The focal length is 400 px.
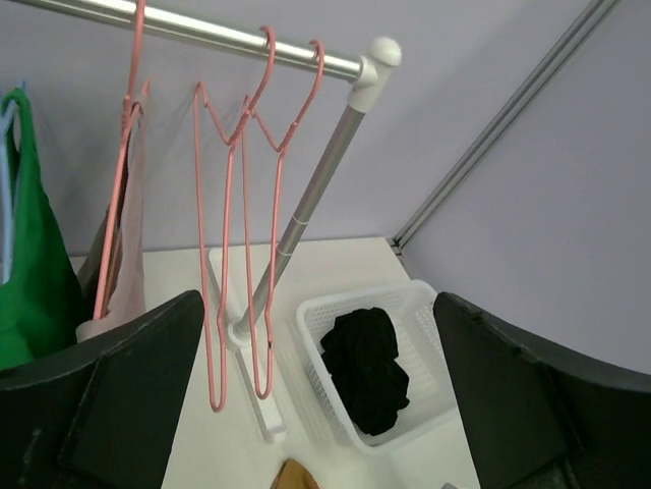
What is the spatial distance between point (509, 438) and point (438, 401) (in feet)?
2.532

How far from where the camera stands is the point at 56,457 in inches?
2.67

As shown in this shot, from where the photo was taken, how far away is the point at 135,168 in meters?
0.385

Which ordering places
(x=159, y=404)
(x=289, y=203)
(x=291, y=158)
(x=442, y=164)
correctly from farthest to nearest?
(x=442, y=164) > (x=289, y=203) > (x=291, y=158) > (x=159, y=404)

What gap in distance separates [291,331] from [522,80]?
2.255 feet

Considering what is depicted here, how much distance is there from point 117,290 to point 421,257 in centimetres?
88.4

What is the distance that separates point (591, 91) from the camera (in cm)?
72.8

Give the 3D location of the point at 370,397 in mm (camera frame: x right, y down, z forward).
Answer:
(73, 250, 663)

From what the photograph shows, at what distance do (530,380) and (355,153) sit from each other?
2.354 feet

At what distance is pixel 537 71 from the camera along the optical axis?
30.82 inches

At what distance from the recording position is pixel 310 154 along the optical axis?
2.355 feet

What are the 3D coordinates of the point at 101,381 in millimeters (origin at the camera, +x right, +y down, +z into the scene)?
(-46, 27, 80)

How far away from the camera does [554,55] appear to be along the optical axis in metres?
0.755

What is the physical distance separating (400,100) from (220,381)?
0.570 m

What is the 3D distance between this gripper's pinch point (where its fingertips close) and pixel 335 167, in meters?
0.300

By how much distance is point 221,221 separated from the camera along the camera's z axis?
761mm

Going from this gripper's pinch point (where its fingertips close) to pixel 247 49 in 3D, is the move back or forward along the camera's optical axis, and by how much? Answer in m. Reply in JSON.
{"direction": "forward", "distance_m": 0.142}

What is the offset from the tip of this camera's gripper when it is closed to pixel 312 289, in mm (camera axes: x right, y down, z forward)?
(-29, 70, 700)

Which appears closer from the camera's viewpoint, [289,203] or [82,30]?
[82,30]

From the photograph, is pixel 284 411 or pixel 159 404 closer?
pixel 159 404

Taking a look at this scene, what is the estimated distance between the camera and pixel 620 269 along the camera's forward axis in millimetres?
710

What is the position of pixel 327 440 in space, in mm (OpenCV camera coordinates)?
(0, 316, 649)

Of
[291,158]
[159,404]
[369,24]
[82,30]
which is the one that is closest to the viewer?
[159,404]

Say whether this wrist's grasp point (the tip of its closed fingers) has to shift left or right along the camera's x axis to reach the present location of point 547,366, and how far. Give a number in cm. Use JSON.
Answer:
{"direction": "right", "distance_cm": 4.6}

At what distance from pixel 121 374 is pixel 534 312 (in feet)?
2.974

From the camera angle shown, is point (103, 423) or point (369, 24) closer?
point (103, 423)

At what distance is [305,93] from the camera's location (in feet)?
1.985
